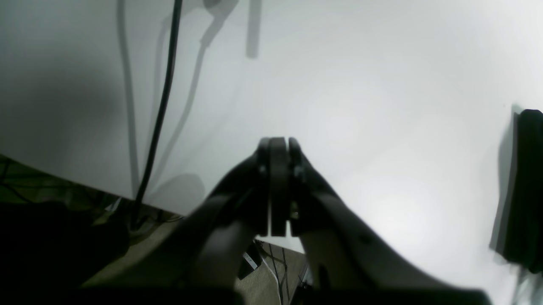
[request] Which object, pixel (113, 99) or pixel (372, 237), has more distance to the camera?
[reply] pixel (113, 99)
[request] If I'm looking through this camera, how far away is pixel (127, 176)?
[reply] 22.0cm
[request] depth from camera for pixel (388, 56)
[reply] 25.5cm
